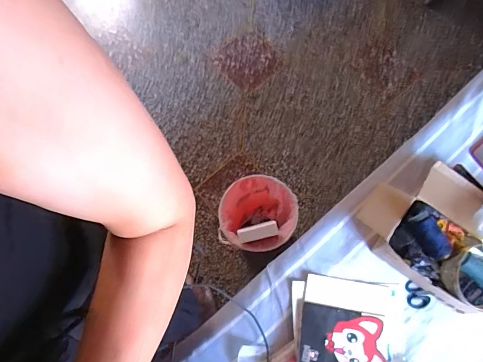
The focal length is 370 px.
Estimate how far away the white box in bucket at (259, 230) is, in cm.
119.3
